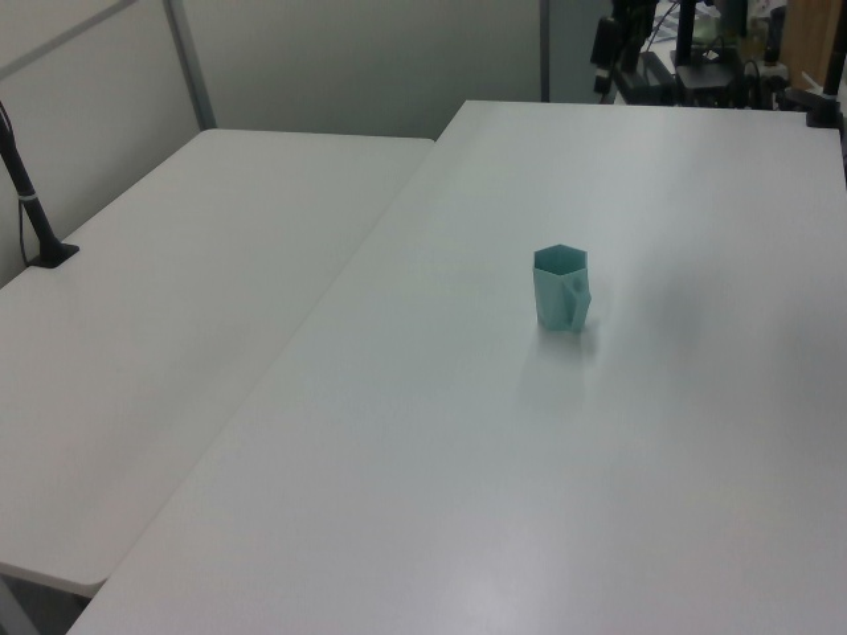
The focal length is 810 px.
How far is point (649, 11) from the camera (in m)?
1.104
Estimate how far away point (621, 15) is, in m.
1.036
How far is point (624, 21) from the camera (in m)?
1.037
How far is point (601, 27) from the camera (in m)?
1.027
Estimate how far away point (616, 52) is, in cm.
105.7
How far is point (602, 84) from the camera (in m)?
1.078
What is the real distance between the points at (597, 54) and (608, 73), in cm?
3.2
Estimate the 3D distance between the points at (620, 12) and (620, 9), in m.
0.003
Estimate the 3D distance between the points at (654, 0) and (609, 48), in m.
0.082
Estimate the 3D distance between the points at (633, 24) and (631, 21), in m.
0.004
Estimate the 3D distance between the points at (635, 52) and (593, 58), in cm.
12.0
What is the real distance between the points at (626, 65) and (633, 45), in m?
0.029
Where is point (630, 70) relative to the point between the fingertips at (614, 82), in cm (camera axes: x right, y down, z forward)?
2.8, -2.4, 2.4
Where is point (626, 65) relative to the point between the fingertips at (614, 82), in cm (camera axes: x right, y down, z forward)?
2.3, -3.1, 2.4
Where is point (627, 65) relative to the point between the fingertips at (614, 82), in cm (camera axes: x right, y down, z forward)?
2.4, -3.1, 2.3
